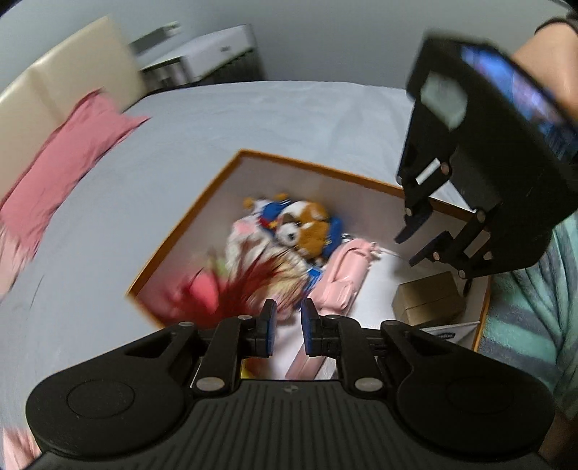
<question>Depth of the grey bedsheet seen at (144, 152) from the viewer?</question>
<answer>60.0 cm</answer>
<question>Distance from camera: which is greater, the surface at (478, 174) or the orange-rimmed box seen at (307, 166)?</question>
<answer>The orange-rimmed box seen at (307, 166)</answer>
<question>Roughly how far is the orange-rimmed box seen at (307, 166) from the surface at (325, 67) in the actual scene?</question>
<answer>112.0 cm</answer>
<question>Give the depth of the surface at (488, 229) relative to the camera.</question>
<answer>13.7 cm</answer>
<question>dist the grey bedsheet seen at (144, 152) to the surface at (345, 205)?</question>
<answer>59.0 cm</answer>
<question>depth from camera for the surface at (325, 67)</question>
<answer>104.3 cm</answer>
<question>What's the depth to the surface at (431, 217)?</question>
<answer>22.4 cm</answer>
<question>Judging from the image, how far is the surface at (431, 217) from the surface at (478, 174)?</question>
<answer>9.3 cm</answer>
